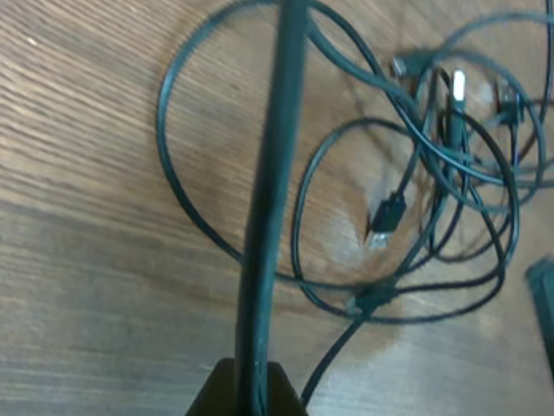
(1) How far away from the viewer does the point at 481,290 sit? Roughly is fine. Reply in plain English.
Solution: The depth of the point at 481,290 is 36 cm.
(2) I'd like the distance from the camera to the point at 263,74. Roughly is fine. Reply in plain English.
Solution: In this image, the depth of the point at 263,74 is roughly 22 cm.
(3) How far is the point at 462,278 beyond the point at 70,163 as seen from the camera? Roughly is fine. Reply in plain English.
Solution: Seen from the camera, the point at 462,278 lies further off than the point at 70,163 by about 17 cm.
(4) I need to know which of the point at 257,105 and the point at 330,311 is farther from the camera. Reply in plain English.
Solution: Of the point at 257,105 and the point at 330,311, the one with the larger depth is the point at 330,311.
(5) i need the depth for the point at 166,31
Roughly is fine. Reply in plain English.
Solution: Along the camera's viewing axis, the point at 166,31 is 19 cm out.
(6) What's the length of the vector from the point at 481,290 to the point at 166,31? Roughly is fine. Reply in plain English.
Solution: Measured point to point, the point at 481,290 and the point at 166,31 are 28 cm apart.
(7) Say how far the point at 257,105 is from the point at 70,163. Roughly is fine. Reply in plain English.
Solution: The point at 257,105 and the point at 70,163 sit about 8 cm from each other.
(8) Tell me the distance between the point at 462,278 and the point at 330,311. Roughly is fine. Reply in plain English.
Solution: The distance from the point at 462,278 to the point at 330,311 is 12 cm.
